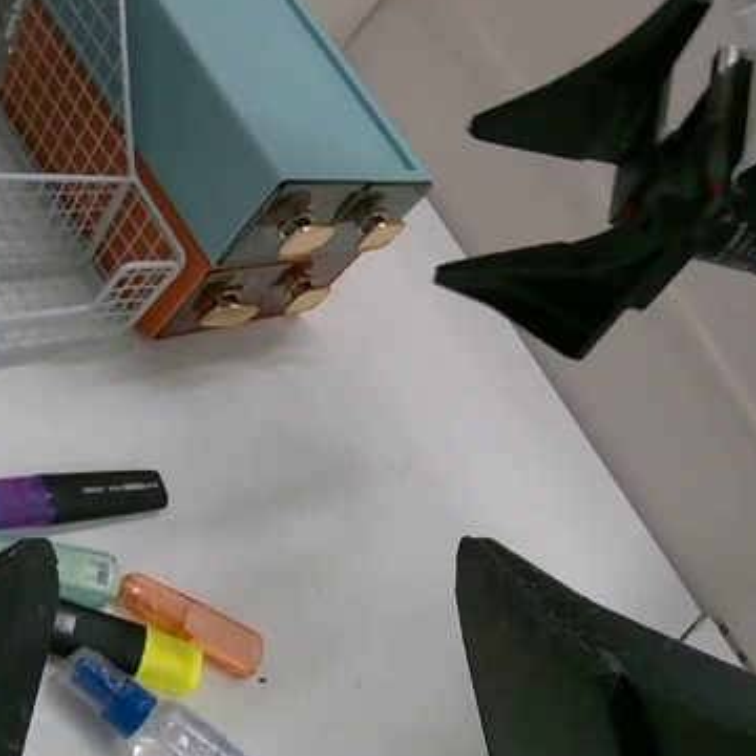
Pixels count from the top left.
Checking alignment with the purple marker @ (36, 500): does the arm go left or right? Left.
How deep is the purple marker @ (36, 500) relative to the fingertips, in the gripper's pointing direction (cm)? 15.5 centimetres.
